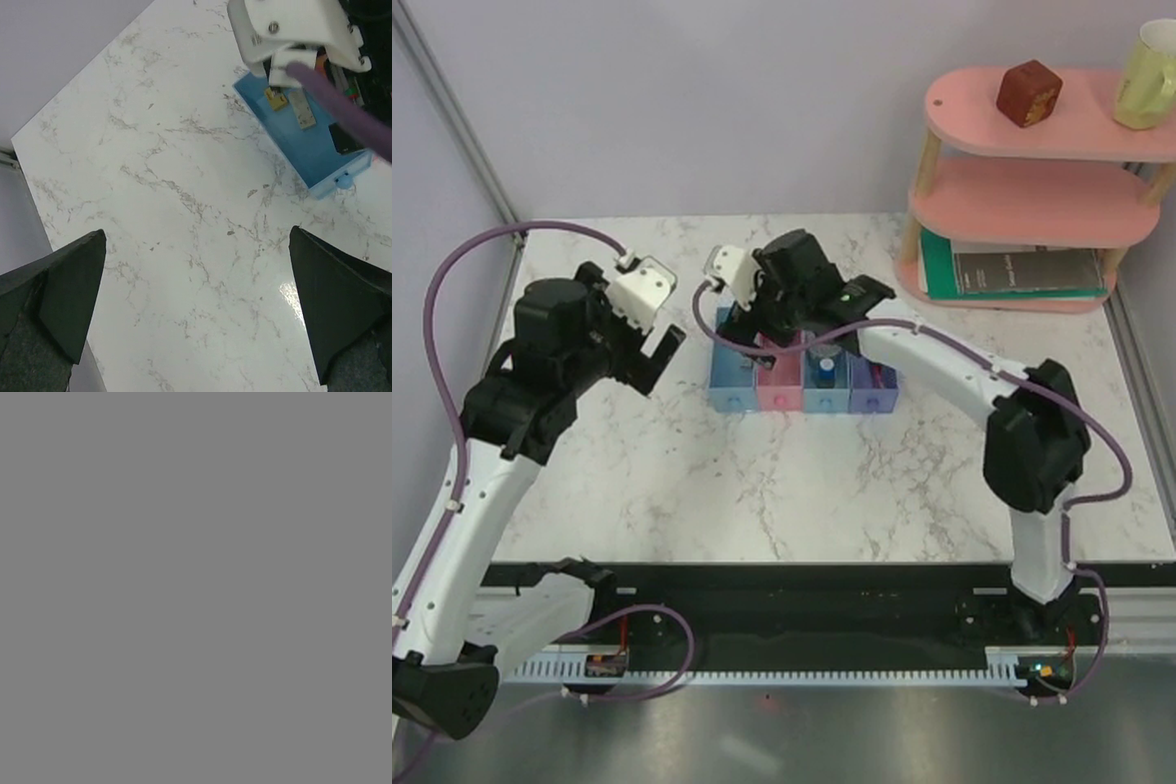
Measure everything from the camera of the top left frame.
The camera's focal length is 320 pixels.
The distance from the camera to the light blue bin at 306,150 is 41 centimeters.
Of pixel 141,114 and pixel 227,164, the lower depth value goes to pixel 227,164.
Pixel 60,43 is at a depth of 55 centimeters.
